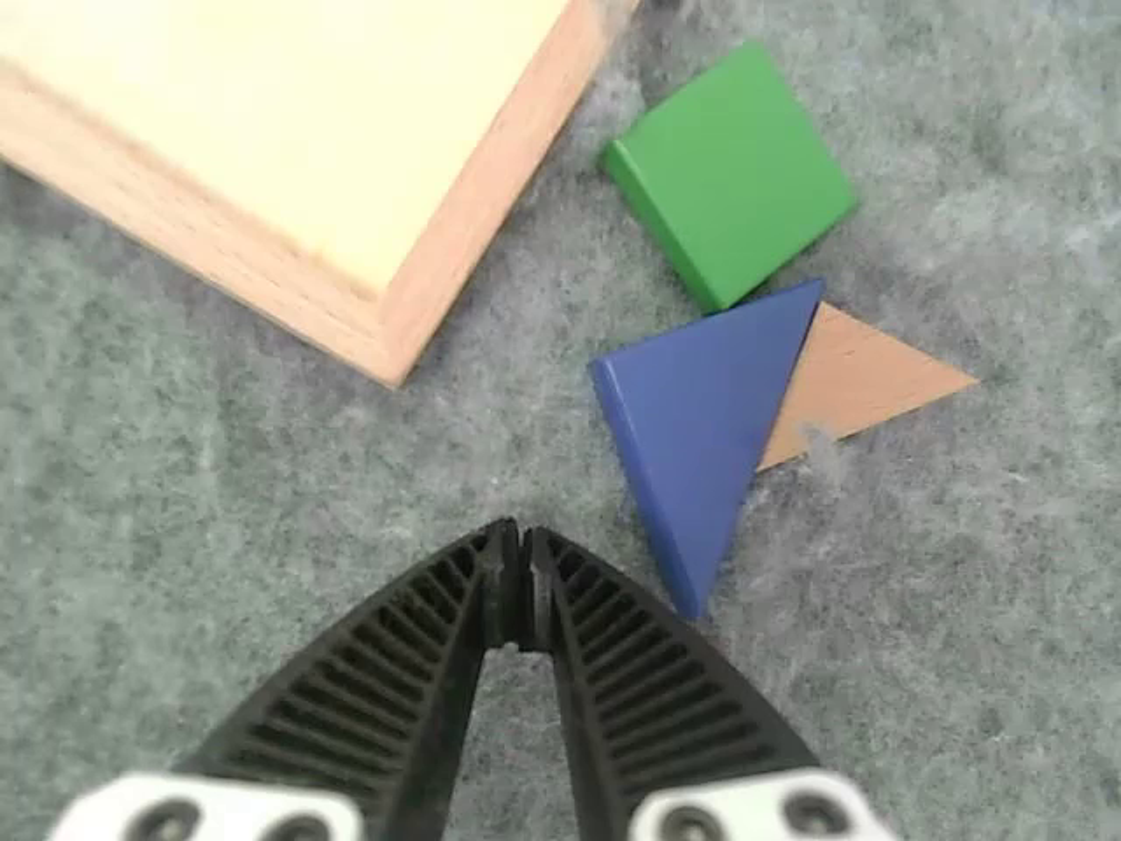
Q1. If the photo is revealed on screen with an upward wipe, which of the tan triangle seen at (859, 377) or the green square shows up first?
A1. the tan triangle

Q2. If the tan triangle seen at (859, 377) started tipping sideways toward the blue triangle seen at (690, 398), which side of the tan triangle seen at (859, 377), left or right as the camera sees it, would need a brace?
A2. left

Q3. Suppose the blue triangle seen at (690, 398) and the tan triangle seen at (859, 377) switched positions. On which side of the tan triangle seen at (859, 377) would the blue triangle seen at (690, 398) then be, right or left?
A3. right

